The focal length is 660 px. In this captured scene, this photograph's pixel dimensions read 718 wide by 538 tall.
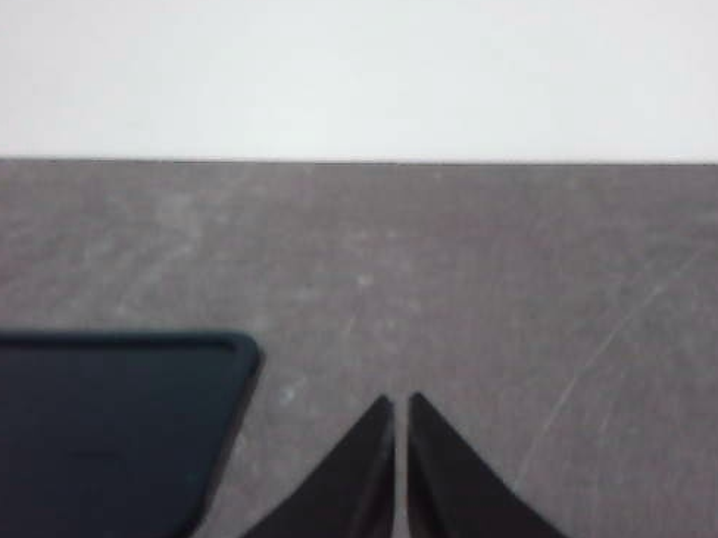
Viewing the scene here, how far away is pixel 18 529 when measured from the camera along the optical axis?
288 millimetres

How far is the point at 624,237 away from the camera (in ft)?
1.76

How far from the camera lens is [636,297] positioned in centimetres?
44.7

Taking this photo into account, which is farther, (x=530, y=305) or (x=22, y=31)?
(x=22, y=31)

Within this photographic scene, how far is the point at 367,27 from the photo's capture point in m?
0.65

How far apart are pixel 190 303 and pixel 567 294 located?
0.852 ft

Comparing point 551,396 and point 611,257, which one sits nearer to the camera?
point 551,396

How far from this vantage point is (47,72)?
713 mm

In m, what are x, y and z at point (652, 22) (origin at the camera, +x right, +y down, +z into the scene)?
(0.282, -0.237, 0.622)

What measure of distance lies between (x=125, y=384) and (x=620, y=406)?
0.27 metres

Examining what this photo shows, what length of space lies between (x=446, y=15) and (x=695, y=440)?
46.7cm

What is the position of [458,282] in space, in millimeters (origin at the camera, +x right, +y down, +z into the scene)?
(72, 10, 476)

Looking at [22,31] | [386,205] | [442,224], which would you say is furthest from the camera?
[22,31]

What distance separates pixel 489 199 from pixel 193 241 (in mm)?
269

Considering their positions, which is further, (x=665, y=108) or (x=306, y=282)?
(x=665, y=108)

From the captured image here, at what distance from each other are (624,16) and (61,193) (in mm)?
567

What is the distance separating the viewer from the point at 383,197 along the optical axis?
2.056ft

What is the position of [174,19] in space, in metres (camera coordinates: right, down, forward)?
(-0.184, -0.250, 0.673)

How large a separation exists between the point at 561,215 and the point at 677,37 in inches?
8.77

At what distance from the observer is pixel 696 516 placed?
283 millimetres

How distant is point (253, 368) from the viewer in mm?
388

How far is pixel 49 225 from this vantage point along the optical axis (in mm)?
588

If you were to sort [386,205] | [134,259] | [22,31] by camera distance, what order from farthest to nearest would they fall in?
1. [22,31]
2. [386,205]
3. [134,259]
